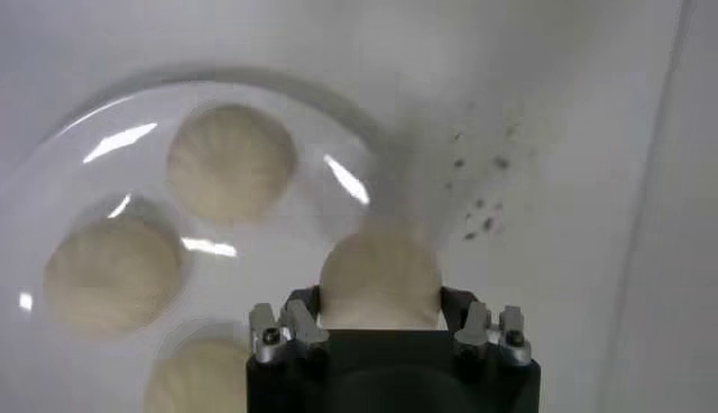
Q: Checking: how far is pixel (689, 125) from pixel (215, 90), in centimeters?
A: 42.3 cm.
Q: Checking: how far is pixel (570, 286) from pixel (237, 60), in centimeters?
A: 37.4 cm.
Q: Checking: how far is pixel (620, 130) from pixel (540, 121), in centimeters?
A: 7.9 cm.
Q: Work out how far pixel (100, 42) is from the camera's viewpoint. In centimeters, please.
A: 30.6 cm.
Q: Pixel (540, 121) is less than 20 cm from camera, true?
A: No.
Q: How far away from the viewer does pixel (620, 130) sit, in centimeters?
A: 35.2 cm.
